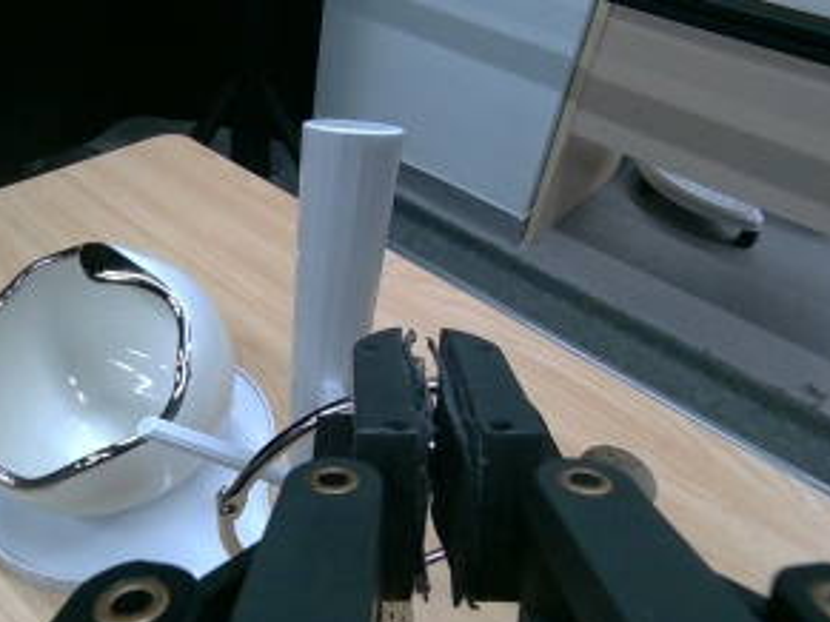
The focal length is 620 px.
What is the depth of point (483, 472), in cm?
7.6
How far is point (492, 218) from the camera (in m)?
1.677
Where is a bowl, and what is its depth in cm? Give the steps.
Pixel: (89, 386)
Endpoints: (2, 291), (187, 477)
Apparent size = √((187 - 2)² + (477 - 291)²) = 262 px
Physical size ≈ 13.6 cm
Distance from the camera = focal length · physical size / apparent size = 620 · 13.6 / 262 = 32.2 cm
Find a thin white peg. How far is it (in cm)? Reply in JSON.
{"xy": [195, 440], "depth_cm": 18.6}
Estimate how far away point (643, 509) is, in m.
0.065
